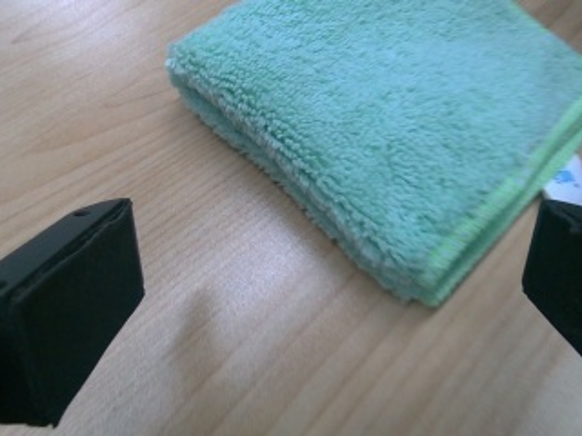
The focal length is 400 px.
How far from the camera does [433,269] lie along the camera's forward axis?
0.352 feet

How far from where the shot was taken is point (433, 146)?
0.12m

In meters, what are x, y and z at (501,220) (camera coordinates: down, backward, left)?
(0.001, -0.125, -0.068)

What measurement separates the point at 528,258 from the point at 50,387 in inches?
3.84

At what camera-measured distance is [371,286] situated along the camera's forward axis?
12.9cm

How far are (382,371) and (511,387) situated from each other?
39 millimetres

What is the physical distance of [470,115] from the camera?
126 mm

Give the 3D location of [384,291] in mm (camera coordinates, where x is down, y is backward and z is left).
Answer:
(24, -128, -31)

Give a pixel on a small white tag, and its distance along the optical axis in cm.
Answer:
(573, 182), 13.7 cm

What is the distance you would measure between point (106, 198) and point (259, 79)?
0.07 meters

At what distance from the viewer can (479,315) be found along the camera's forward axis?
0.409 feet

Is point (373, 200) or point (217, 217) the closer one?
point (373, 200)

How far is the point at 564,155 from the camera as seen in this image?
0.14 meters

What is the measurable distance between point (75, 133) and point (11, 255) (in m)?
0.10

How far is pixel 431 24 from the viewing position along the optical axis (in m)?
0.15

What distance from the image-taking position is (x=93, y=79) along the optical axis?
16.3cm

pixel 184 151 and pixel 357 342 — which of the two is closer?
pixel 357 342

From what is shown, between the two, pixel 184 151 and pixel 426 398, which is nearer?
pixel 426 398
